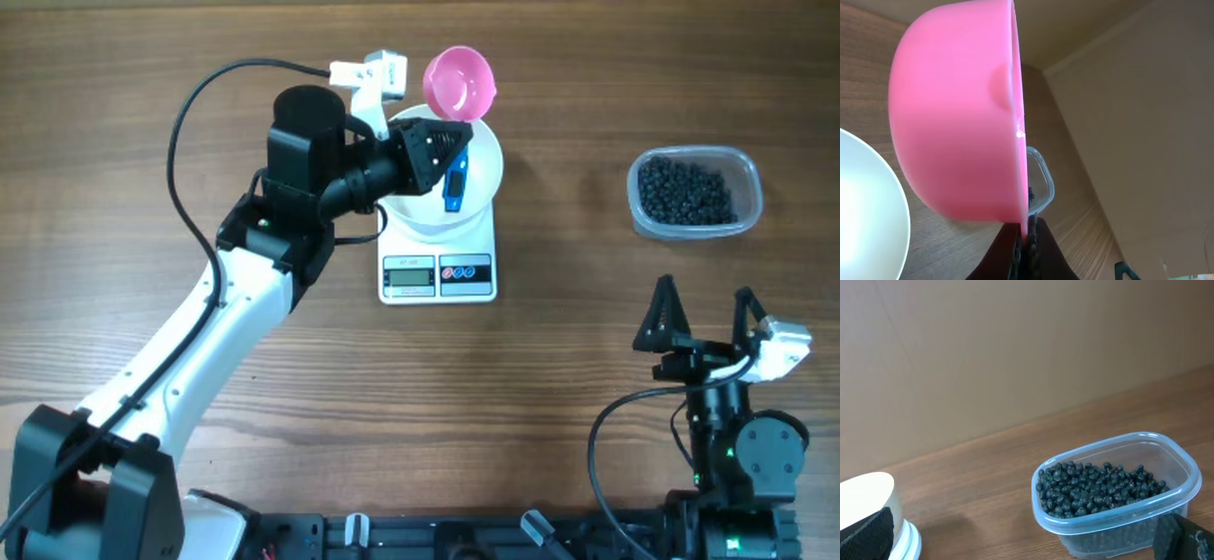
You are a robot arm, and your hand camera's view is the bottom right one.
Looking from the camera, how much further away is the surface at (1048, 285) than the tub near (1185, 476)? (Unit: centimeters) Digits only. 26.1
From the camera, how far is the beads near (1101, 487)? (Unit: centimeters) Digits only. 28.9
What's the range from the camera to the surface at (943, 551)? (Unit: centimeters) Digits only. 36.7
